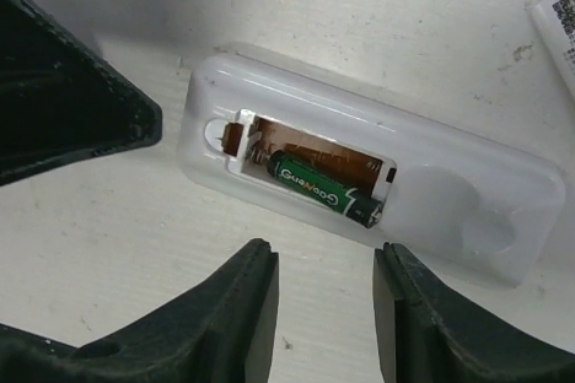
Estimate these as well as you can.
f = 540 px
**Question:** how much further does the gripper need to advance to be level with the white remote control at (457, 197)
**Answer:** The white remote control at (457, 197) is 25 mm ahead.

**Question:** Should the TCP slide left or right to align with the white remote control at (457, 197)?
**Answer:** The answer is right.

